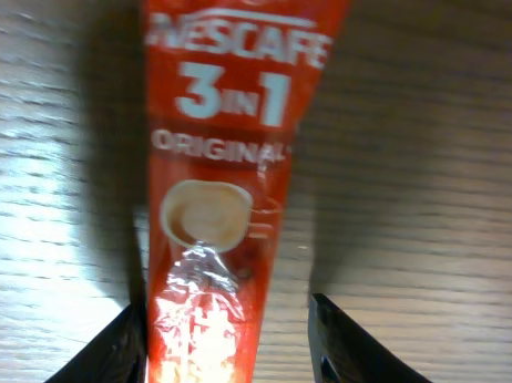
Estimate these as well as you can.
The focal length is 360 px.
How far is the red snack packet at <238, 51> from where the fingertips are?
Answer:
About 6.9 centimetres
